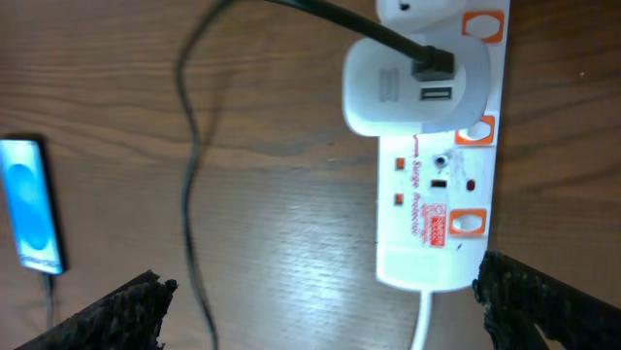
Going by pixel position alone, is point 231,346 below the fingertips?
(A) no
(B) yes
(B)
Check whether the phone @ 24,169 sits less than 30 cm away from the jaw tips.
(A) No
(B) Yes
(A)
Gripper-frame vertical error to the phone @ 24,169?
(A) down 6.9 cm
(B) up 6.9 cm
(A)
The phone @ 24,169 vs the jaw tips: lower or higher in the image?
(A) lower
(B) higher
(B)
